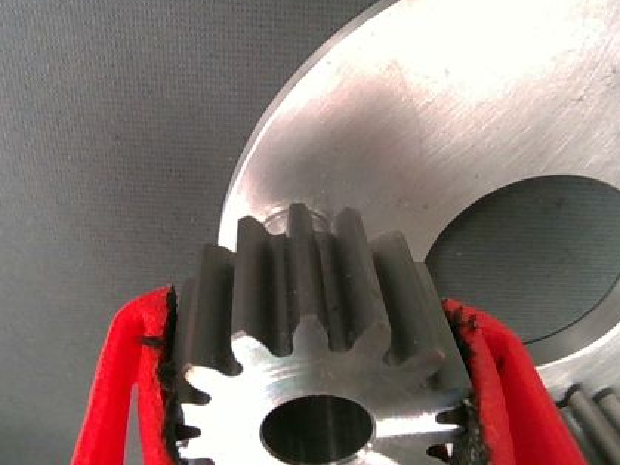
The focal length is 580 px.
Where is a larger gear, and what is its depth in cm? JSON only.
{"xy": [320, 368], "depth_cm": 7.4}
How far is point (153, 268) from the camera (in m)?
0.128
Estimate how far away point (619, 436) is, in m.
0.131
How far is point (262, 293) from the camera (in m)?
0.079
